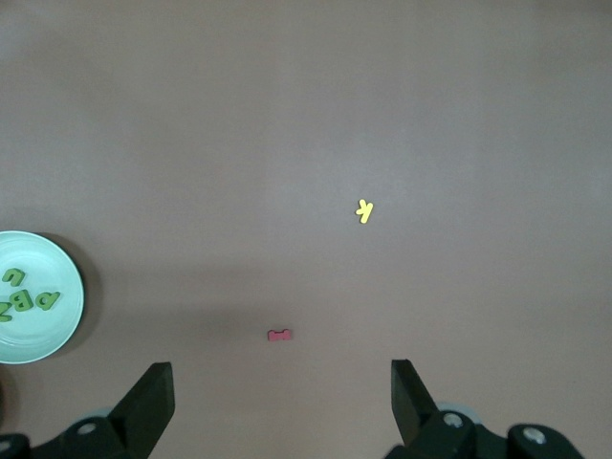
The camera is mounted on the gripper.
* **the spot at x=268, y=221 camera depth:** 57.9 centimetres
* **distance camera to the spot at x=371, y=305:** 59.0 centimetres
* **depth reading for the spot at x=440, y=166:** 58.7 centimetres
